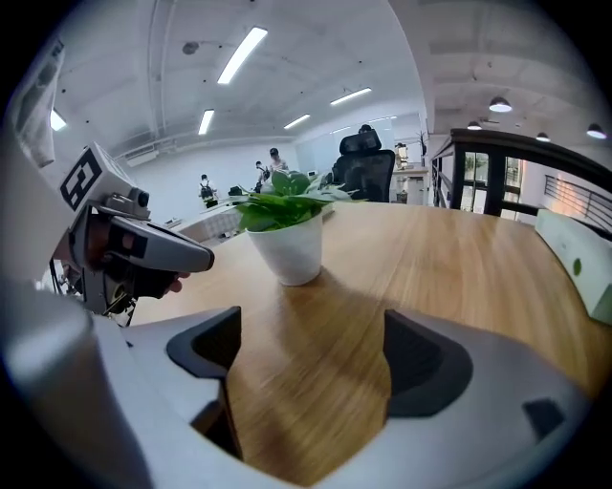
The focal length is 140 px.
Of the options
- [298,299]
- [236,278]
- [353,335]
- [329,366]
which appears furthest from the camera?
[236,278]

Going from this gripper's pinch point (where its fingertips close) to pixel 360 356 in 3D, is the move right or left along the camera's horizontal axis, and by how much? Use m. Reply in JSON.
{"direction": "right", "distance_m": 0.051}

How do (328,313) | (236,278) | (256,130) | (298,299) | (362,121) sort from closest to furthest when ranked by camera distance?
(328,313) → (298,299) → (236,278) → (362,121) → (256,130)

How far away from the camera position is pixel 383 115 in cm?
330.9

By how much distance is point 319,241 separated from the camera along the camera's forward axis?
0.20 m

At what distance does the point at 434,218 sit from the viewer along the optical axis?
30.5cm

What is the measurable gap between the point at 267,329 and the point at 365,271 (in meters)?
0.15

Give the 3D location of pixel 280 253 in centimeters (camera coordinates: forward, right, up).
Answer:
(17.5, -3.7, -1.6)

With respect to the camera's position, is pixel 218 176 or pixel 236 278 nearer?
pixel 236 278

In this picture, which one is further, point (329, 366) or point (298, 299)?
point (298, 299)

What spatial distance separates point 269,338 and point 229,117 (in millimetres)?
6005

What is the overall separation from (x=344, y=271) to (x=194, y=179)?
561.2cm

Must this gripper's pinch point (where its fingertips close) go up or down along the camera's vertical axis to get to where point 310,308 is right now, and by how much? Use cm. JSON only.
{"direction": "down", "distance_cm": 2.9}

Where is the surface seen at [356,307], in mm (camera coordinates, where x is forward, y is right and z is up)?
(151, 52, -76)

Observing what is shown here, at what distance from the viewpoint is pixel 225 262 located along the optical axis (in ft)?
1.02

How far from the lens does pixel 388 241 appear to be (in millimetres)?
259

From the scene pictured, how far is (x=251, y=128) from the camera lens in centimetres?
434.8

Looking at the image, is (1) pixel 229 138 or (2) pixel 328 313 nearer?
(2) pixel 328 313

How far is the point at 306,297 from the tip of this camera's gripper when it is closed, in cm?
7.7

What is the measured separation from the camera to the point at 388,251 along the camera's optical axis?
0.23 m

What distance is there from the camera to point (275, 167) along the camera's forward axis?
2.87 metres

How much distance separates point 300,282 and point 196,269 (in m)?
0.13

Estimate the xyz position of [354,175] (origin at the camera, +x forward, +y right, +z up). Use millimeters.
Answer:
(1147, 376, 562)

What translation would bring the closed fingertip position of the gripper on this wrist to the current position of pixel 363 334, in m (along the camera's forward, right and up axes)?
(0.014, 0.059, -0.038)

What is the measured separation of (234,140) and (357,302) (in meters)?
6.14

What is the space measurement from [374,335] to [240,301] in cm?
18.2

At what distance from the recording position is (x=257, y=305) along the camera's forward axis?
0.18 meters
